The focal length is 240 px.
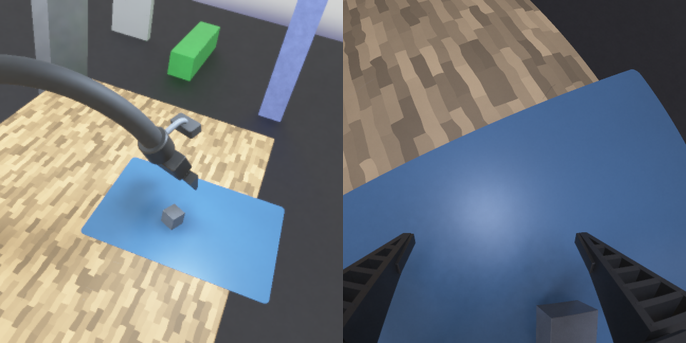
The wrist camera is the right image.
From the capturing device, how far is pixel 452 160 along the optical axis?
0.650ft

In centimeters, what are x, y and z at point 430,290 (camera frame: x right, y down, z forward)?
(-6.4, 9.4, 16.6)

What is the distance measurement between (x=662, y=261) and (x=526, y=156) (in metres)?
0.181

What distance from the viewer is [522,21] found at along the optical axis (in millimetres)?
263

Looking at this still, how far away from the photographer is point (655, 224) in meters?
0.221

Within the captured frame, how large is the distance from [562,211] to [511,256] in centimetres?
5.8

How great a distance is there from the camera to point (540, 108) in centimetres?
22.9

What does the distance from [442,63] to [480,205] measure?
5.85 inches

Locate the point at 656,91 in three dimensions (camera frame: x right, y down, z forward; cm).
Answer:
(112.4, -61.9, 160.1)

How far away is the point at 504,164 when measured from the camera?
0.206 metres

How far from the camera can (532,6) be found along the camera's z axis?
0.910 ft

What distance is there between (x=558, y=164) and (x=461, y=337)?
170 mm

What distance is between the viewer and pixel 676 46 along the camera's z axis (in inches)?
75.72

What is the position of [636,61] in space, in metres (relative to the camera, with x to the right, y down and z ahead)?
(0.999, -0.881, 1.651)

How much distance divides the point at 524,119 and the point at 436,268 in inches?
5.93

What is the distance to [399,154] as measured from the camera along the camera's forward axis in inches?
7.52

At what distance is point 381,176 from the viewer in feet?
0.597
